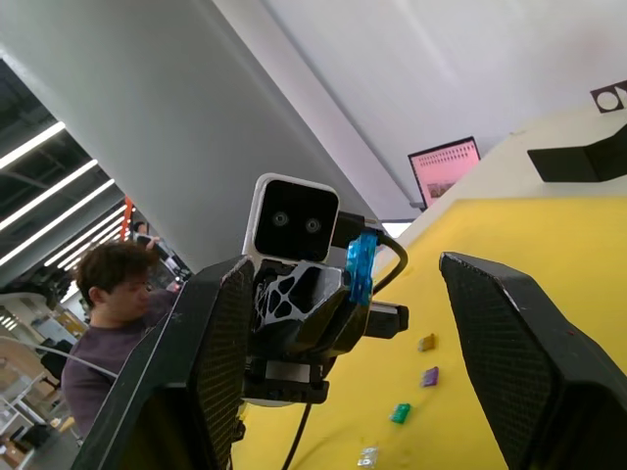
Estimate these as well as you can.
**Question:** Quick one: depth of the person near <109, 323>?
a) 72 inches
b) 39 inches
**Answer:** b) 39 inches

**Question:** I'd like to know how much farther the surface at <266, 382> is than the surface at <501, 435> from where the camera is.
a) 2 inches
b) 4 inches
c) 8 inches
**Answer:** b) 4 inches

**Question:** What's the camera's distance to the blue fuse near <360, 266>?
a) 13 inches
b) 4 inches
c) 7 inches
**Answer:** b) 4 inches

**Question:** How much distance separates the camera from the surface at <383, 415>?
a) 10 inches
b) 5 inches
c) 14 inches
d) 7 inches
**Answer:** c) 14 inches

